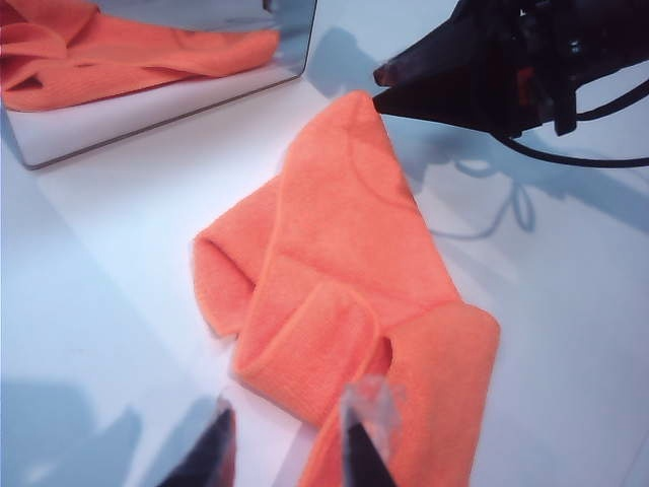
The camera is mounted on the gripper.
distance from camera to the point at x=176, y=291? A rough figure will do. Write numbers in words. Twenty-three centimetres.
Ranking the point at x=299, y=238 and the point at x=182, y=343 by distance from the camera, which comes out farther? The point at x=299, y=238.
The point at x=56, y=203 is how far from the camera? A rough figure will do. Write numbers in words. Twenty-three centimetres.
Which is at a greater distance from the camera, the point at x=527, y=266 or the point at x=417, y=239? The point at x=527, y=266.
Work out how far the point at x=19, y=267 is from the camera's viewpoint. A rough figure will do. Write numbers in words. Twenty-one centimetres.
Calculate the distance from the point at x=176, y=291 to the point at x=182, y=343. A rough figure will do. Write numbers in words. Three centimetres.
